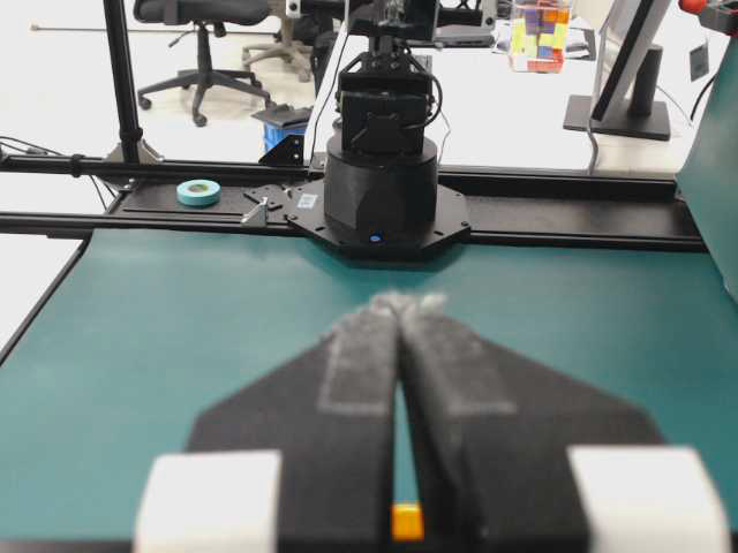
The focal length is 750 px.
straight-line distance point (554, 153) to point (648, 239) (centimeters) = 28.0
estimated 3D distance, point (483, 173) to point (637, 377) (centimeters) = 39.6
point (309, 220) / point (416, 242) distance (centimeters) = 12.7
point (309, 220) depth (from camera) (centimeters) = 81.8
